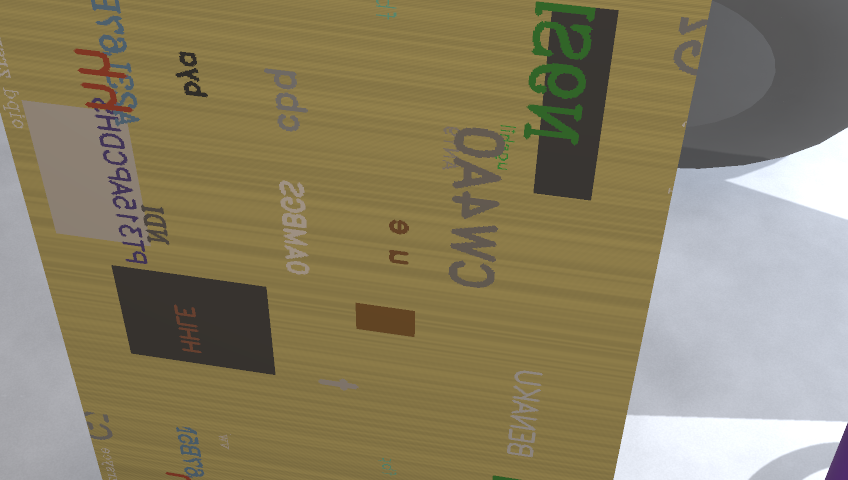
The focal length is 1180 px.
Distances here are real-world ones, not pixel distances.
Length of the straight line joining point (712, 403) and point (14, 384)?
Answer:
29.5 centimeters
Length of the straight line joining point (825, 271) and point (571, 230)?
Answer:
28.3 centimeters
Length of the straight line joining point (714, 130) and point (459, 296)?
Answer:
32.7 centimeters
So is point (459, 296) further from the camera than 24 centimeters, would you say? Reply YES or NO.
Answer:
YES
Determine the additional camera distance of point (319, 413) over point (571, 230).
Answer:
7.3 centimeters
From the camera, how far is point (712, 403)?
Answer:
49.8 centimeters
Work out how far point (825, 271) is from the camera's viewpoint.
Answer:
55.8 centimeters
